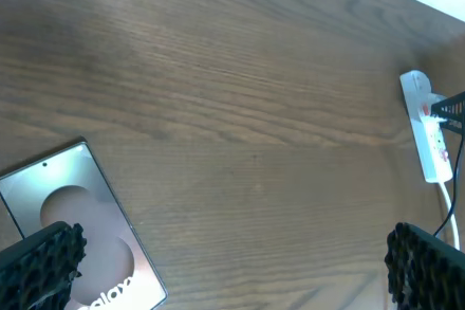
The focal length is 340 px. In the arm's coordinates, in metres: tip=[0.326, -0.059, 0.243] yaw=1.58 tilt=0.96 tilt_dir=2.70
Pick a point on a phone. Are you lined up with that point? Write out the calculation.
Phone: pixel (56, 189)
Where the gripper would land, going straight down: (78, 249)
Offset right in the picture ≈ -0.027 m
Offset up in the picture ≈ 0.046 m
Picture right, in the arm's axes = (cos(yaw), sin(yaw)) = (cos(1.58), sin(1.58)) = (-0.009, 1.000)
Picture up, in the arm's axes = (-sin(yaw), cos(yaw)) = (-1.000, -0.009)
Move = offset right · picture right + offset up · picture up = -0.027 · (-0.009, 1.000) + 0.046 · (-1.000, -0.009) = (-0.046, -0.027) m
Goal = tip + move = (0.326, -0.059) + (-0.046, -0.027) = (0.280, -0.086) m
Length of the move = √((-0.046)² + (-0.027)²) = 0.053 m
Lined up (within 0.02 m)? 0.053 ≥ 0.02, so no
